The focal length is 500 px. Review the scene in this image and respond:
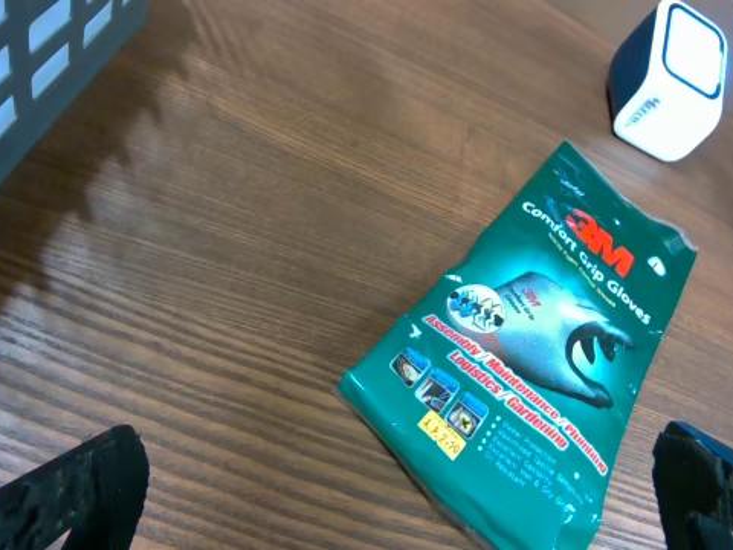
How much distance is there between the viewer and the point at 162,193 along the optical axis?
255 millimetres

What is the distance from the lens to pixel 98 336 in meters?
0.212

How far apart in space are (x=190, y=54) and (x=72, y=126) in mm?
89

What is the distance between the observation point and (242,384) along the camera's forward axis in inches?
8.78

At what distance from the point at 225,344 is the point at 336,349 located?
0.173 ft

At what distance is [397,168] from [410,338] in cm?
13.6

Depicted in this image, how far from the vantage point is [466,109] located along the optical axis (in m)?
0.389

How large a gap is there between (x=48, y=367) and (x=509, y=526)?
0.197 metres

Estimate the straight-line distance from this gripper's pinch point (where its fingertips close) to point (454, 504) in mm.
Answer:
134

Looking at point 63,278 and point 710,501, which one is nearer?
point 710,501

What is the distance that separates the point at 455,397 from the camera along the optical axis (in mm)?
224

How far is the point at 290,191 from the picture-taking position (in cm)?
28.5

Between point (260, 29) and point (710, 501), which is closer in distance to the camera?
point (710, 501)

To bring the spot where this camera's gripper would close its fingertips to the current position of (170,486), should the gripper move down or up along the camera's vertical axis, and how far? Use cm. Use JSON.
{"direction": "down", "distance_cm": 4.7}

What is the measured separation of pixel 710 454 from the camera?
0.076 m

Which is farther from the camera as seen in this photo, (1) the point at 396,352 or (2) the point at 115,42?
(2) the point at 115,42

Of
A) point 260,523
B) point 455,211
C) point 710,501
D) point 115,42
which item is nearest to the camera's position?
point 710,501

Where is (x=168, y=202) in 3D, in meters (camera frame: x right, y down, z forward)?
(-0.097, -0.036, 0.253)

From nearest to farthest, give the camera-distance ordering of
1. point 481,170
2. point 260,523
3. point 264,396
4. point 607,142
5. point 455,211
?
1. point 260,523
2. point 264,396
3. point 455,211
4. point 481,170
5. point 607,142

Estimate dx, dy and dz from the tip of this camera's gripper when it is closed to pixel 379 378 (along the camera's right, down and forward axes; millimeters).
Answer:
(0, 12, 125)

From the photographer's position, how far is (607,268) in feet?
1.071

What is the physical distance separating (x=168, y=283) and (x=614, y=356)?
0.810 ft

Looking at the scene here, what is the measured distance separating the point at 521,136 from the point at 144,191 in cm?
28.7

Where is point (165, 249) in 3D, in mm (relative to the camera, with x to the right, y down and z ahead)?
(-94, -12, 241)

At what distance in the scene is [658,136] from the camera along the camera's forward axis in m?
0.447

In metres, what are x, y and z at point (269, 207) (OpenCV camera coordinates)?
(-0.052, -0.037, 0.275)

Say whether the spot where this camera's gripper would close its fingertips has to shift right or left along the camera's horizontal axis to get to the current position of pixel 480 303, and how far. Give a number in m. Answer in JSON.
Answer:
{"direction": "right", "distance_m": 0.054}
